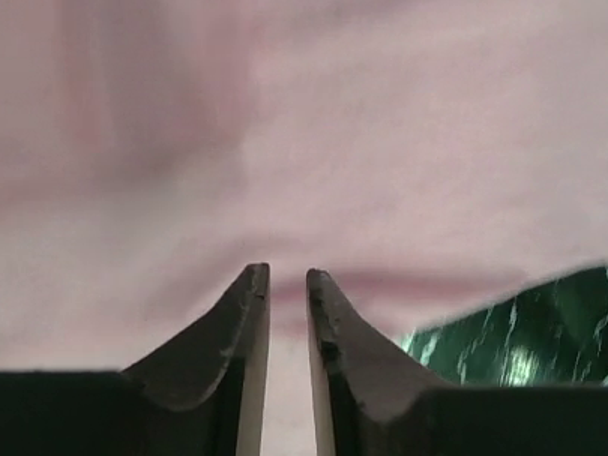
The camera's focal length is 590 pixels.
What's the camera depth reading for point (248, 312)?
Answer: From where the picture was taken, point (248, 312) is about 10.8 cm away.
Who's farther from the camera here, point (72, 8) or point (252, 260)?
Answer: Of the two, point (72, 8) and point (252, 260), the farther is point (252, 260).
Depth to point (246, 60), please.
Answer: The camera is separated from point (246, 60) by 16.7 cm.
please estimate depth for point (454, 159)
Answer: In this image, the depth of point (454, 159) is roughly 21.0 cm.
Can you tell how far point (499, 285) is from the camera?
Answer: In this image, the depth of point (499, 285) is roughly 25.0 cm.
